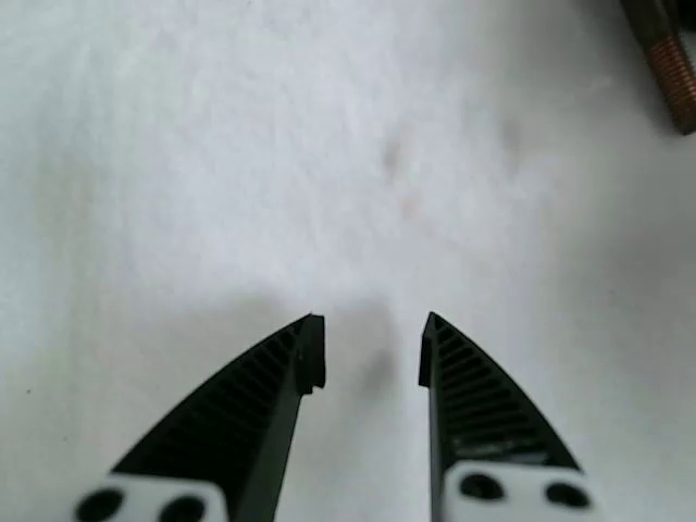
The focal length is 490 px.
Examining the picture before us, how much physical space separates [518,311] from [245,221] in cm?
8.6

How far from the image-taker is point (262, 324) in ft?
0.477

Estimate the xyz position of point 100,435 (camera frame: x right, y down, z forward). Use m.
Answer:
(-0.073, 0.052, 0.146)

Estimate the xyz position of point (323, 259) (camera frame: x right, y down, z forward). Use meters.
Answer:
(-0.007, 0.000, 0.146)

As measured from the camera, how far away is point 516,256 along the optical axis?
5.70 inches

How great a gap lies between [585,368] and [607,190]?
51 mm

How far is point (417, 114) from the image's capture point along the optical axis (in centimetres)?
15.3

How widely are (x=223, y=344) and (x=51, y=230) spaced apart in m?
0.068

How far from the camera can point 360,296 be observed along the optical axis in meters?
0.146

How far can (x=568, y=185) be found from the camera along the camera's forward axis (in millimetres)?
147

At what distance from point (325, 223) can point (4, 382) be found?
0.111 metres

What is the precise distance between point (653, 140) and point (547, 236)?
0.043 metres

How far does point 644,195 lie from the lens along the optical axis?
14.5 cm

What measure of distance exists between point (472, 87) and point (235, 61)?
3.00 inches

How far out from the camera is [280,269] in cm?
14.7

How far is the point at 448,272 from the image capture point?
0.477 ft

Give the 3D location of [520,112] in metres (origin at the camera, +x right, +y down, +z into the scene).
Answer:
(0.053, -0.045, 0.151)

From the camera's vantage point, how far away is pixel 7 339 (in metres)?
0.154
